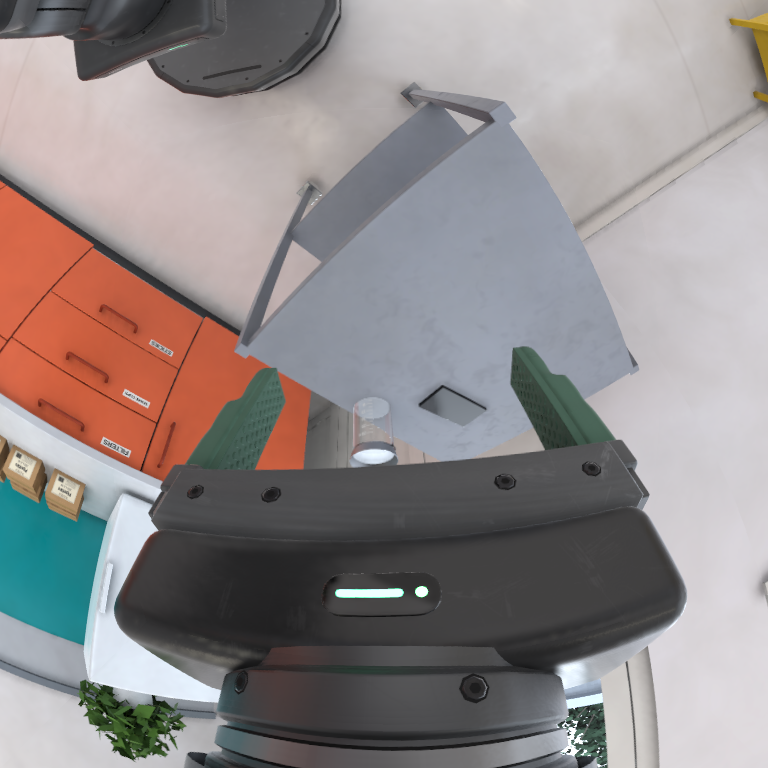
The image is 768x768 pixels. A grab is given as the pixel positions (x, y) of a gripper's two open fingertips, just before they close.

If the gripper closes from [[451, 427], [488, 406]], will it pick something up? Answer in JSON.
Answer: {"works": false, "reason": "off_balance"}

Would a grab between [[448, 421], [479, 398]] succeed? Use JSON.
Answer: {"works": true}

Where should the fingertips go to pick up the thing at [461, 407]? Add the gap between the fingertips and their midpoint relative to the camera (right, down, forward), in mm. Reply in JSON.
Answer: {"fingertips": [[439, 418], [469, 392]], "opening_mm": 88, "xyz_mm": [130, 41, 642]}

